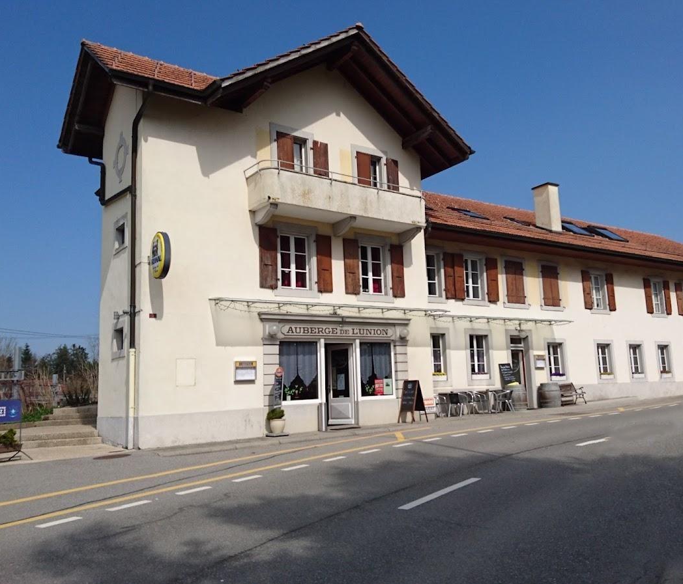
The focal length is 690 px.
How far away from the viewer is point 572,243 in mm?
25767

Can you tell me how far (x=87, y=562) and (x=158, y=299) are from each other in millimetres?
9947

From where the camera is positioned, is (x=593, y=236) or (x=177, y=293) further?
(x=593, y=236)

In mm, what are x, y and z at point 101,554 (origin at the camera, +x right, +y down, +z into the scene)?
(-2116, 2321, 6057)

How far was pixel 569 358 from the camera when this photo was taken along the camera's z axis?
2551 cm

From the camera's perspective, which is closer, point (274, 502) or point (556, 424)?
point (274, 502)

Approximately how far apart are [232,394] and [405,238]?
23.2 ft

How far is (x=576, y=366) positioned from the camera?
25.7 meters

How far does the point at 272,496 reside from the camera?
8413 millimetres

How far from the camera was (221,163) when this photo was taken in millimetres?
16876

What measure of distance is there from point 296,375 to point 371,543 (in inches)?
446

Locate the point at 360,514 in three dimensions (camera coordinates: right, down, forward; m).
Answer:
(0.20, 2.37, 7.32)

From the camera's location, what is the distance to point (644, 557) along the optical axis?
5.76 meters

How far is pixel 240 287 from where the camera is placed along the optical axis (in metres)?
16.6

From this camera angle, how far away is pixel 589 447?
469 inches

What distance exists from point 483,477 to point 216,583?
5.04m

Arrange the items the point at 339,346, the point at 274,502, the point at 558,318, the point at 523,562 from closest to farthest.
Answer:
1. the point at 523,562
2. the point at 274,502
3. the point at 339,346
4. the point at 558,318

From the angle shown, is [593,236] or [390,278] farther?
[593,236]

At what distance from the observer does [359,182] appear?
19.4 m

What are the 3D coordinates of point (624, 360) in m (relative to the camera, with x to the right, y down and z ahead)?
(11.41, 2.76, 27.62)

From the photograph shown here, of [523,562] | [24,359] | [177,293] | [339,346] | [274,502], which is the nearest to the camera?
[523,562]

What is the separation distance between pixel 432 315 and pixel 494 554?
1478 cm

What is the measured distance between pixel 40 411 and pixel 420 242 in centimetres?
1262
